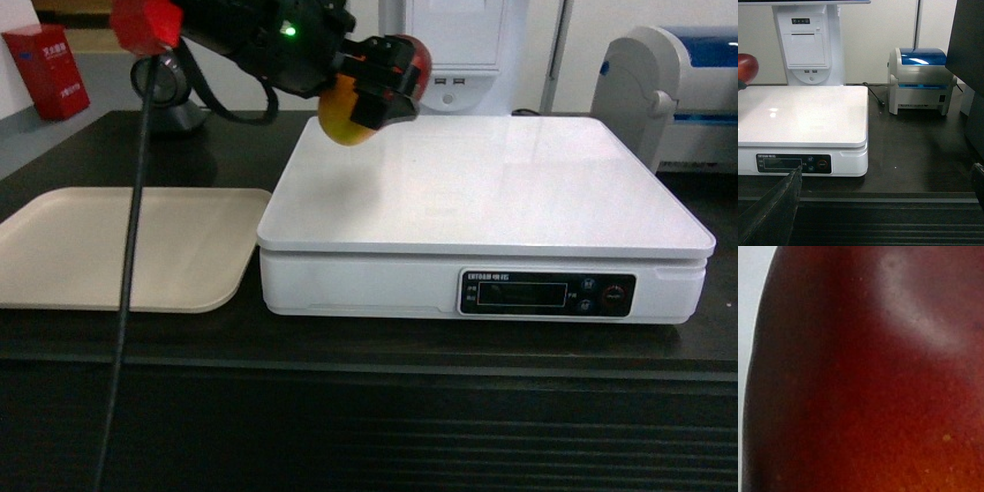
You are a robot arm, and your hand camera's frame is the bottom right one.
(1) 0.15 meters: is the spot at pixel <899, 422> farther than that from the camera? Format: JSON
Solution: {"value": false}
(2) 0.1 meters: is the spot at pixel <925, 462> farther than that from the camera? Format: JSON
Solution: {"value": false}
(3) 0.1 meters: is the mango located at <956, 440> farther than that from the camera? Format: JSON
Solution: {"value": false}
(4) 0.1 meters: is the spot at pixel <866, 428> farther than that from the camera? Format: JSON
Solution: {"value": false}
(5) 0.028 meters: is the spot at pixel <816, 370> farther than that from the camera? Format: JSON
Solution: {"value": true}
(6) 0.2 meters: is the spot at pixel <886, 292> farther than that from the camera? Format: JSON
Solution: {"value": false}
